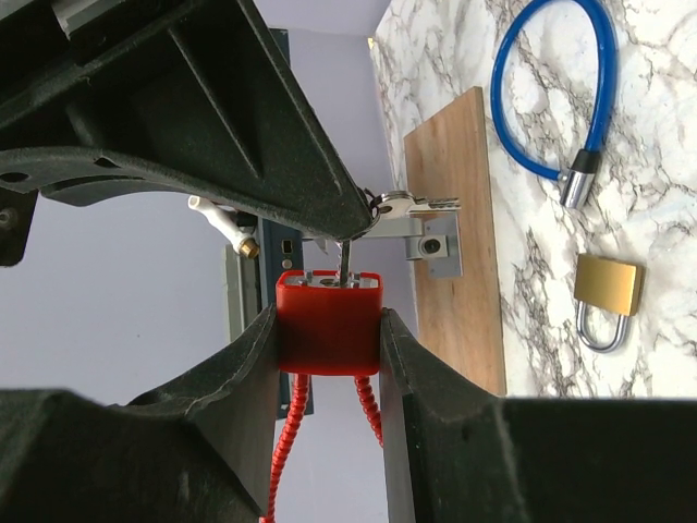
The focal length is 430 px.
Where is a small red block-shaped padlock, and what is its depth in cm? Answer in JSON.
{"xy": [328, 320], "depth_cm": 13.2}
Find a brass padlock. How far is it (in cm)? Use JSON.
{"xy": [608, 283], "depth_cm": 42.4}
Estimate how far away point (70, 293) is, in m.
0.669
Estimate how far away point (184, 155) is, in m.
0.133
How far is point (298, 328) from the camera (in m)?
0.132
